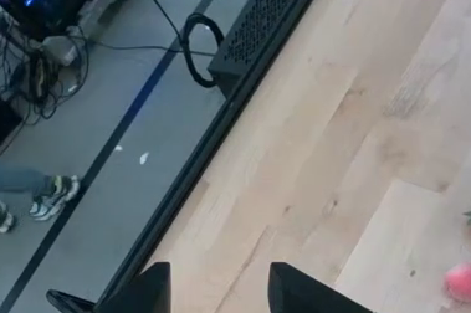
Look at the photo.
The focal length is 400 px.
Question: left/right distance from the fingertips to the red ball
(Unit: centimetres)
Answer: 21.9 centimetres right

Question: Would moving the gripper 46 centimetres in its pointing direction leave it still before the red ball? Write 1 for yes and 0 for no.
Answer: 0

